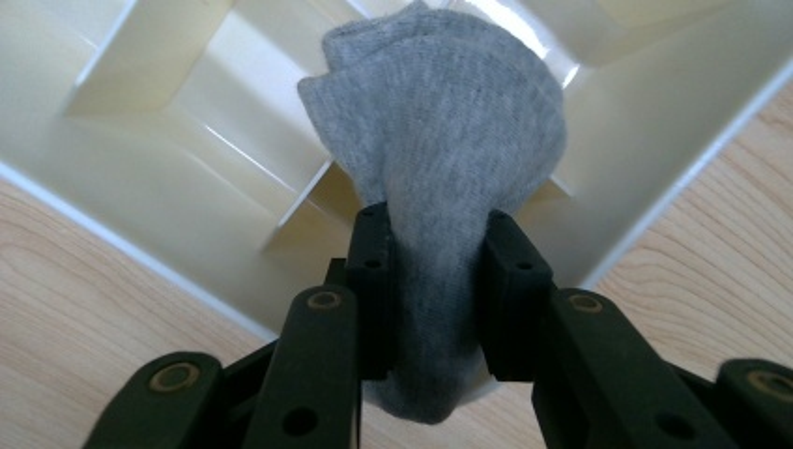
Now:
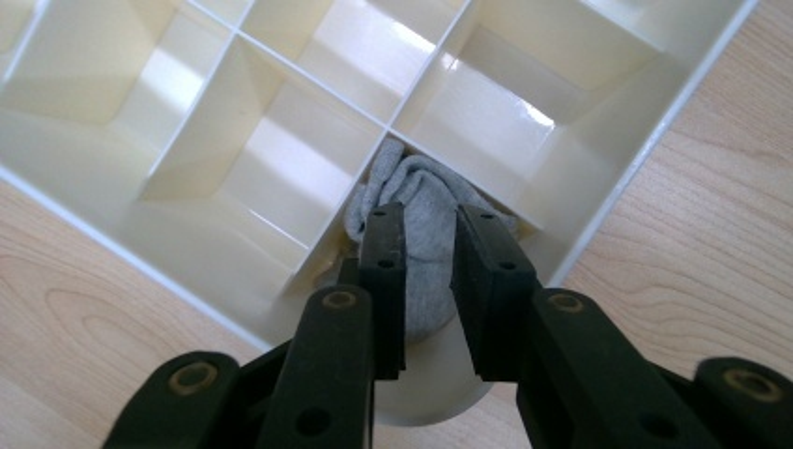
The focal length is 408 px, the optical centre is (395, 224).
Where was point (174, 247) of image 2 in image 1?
[124, 188]
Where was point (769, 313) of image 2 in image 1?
[737, 278]
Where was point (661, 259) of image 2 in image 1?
[655, 221]
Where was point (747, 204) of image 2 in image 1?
[747, 173]
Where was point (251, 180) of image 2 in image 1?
[214, 93]
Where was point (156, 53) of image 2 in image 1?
out of view
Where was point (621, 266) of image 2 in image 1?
hidden
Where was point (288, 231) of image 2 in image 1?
[260, 160]
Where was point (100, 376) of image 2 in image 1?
[26, 313]
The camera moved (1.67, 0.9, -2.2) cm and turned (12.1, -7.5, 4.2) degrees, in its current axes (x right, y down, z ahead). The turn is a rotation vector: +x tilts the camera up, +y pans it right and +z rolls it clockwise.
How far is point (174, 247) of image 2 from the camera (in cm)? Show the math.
Same point in image 1: (124, 188)
Lens distortion: small
Without the rotation = (124, 188) rotated by (-12.1, 7.5, -4.2) degrees = (195, 291)
Shift in y = 291 − 247 = 44 px
Pixels from centre = 291 − 224 = 67 px
Depth = (focal length × move down − pixels from centre × move ahead) ÷ shift = (408 × 0.9 − 67 × (-2.2)) ÷ 44 = (367.2 − (-147.4)) ÷ 44 = 514.6 ÷ 44 = 11.7 cm
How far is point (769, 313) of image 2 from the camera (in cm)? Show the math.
Same point in image 1: (737, 278)
Lens distortion: small
Without the rotation = (737, 278) rotated by (-12.1, 7.5, -4.2) degrees = (869, 351)
Shift in x = 869 − 769 = 100 px
Pixels from centre = 869 − 395 = 474 px
Depth = (focal length × move right − pixels from centre × move ahead) ÷ shift = (408 × 1.67 − 474 × (-2.2)) ÷ 100 = (681.36 − (-1042.8)) ÷ 100 = 1724.16 ÷ 100 = 17.2 cm
